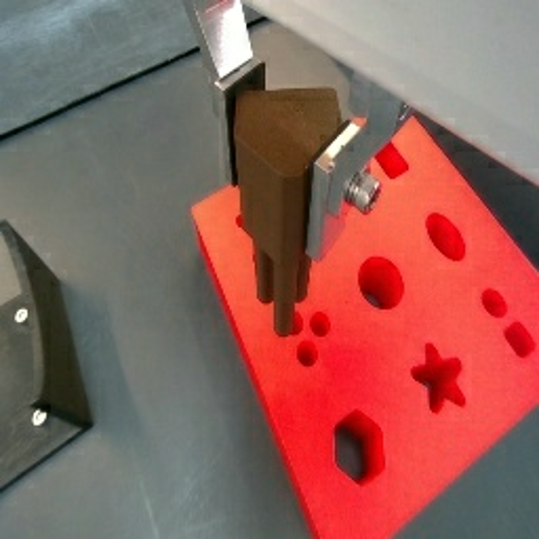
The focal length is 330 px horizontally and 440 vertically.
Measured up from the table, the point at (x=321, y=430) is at 5.0 cm.
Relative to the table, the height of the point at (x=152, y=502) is 0.0 cm.
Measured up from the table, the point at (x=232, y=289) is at 5.0 cm.
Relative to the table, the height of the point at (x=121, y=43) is 2.6 cm.
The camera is 28.0 cm above the table.
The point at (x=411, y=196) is 4.8 cm above the table.
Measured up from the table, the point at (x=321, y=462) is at 5.0 cm.
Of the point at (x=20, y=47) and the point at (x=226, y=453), the point at (x=20, y=47) is higher.
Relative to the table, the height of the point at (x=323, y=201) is 19.0 cm.
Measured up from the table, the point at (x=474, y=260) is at 4.8 cm.
